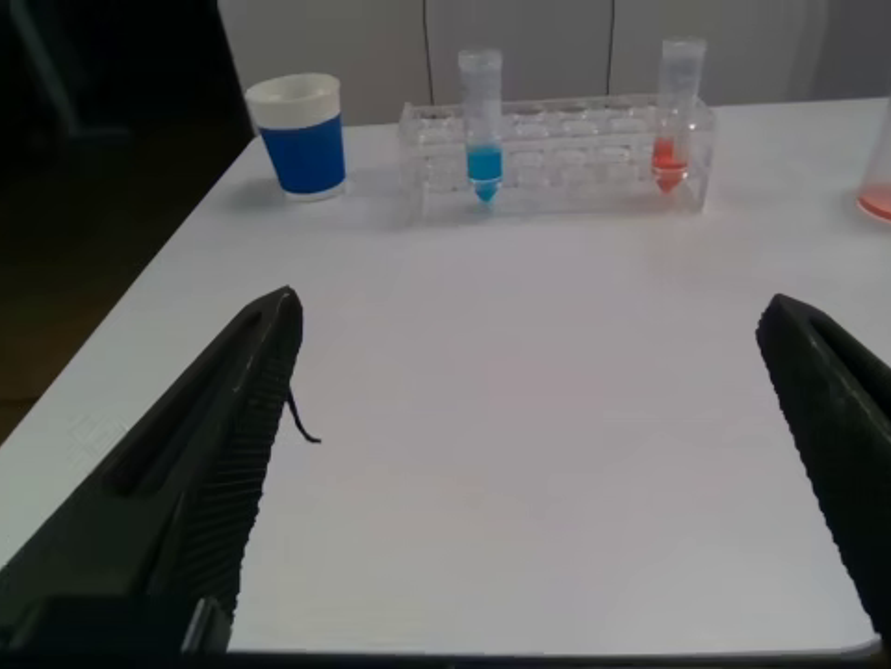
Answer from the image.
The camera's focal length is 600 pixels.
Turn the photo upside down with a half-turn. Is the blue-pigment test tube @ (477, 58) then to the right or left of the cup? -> Left.
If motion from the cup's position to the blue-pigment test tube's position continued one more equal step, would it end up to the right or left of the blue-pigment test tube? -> Right.
